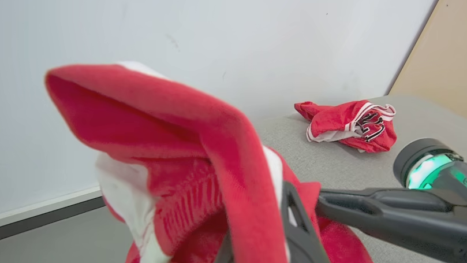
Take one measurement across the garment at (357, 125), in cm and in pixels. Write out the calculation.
True size ~ 17.9 cm
Edge pixels: (307, 127), (392, 125)
Apparent size = sqrt((392 - 307)**2 + (127 - 125)**2) = 85 px
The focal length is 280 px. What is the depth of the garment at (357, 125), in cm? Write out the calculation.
Depth = focal length * true size / apparent size = 280 * 17.9 / 85 = 59.0 cm
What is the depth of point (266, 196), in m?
0.075
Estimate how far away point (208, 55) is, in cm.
71.2
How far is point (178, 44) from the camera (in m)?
0.642
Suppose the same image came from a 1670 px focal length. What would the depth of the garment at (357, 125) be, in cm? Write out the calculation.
Depth = focal length * true size / apparent size = 1670 * 17.9 / 85 = 351.7 cm
